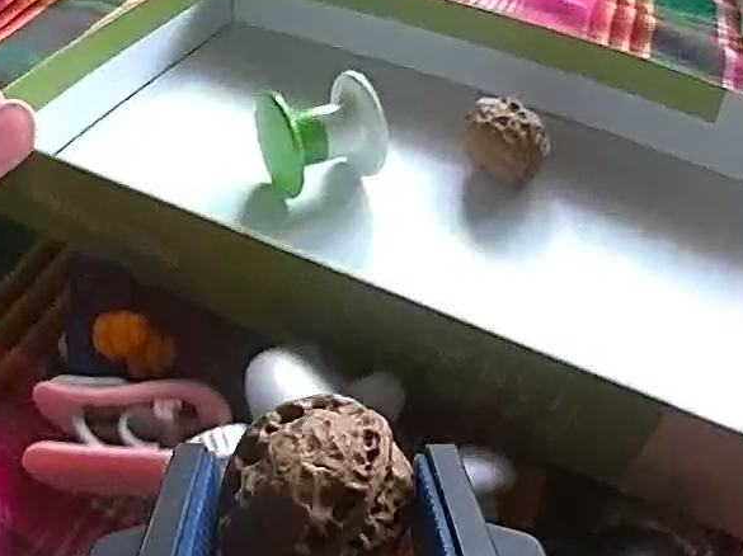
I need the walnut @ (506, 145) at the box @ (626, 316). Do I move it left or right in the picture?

right

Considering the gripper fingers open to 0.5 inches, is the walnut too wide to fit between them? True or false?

true

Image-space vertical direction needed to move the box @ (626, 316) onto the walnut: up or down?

up

